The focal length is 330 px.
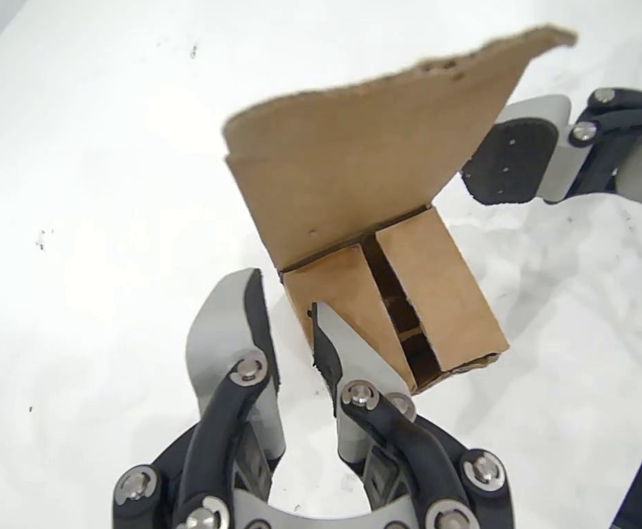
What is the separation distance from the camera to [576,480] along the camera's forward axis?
0.212 meters

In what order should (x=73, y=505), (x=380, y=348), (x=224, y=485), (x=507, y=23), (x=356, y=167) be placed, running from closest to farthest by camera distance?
(x=224, y=485) → (x=356, y=167) → (x=380, y=348) → (x=73, y=505) → (x=507, y=23)

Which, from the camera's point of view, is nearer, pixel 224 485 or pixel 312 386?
pixel 224 485

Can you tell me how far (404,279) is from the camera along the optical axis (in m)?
0.142

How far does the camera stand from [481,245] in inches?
9.50

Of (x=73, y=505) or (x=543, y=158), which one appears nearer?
(x=543, y=158)

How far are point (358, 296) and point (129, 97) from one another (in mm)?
233

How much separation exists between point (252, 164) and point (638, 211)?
320mm

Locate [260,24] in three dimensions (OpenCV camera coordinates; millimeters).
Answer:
(-46, -181, 266)

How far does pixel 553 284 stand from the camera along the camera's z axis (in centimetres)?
23.8

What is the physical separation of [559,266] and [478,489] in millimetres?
234

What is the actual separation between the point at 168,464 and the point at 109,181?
22.8 centimetres

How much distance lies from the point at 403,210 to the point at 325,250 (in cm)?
3.5

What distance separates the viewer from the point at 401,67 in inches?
10.40

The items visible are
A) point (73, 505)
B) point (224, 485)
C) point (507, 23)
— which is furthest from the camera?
point (507, 23)

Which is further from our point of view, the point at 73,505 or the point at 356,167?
the point at 73,505

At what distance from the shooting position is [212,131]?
0.248 metres

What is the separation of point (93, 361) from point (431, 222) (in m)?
0.227

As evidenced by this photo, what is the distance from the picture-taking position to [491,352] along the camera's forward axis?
14.0cm

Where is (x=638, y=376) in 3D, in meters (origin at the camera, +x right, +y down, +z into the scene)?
(0.241, 0.083, 0.228)

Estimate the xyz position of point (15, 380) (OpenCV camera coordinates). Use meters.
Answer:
(-0.207, 0.077, 0.209)

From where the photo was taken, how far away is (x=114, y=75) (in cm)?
25.3

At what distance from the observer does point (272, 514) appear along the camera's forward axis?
56 millimetres
